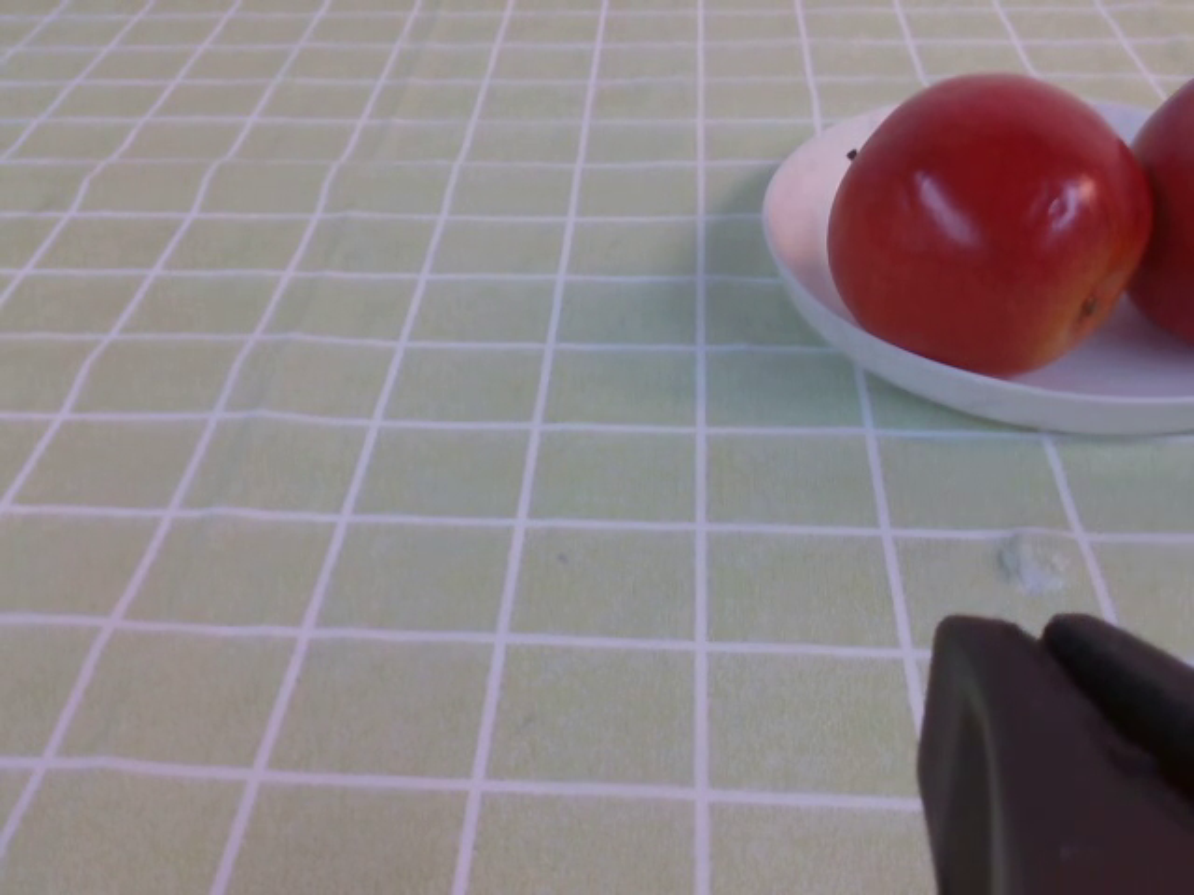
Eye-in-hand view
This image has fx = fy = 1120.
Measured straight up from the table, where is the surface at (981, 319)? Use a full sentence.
The surface at (981, 319) is 3.7 cm above the table.
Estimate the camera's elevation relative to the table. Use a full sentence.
The lens's height over the table is 21.3 cm.
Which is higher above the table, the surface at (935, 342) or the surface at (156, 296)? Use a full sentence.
Of the surface at (935, 342) and the surface at (156, 296), the surface at (935, 342) is higher.
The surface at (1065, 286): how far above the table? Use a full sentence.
Measured up from the table, the surface at (1065, 286) is at 4.6 cm.
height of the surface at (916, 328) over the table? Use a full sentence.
Relative to the table, the height of the surface at (916, 328) is 3.0 cm.
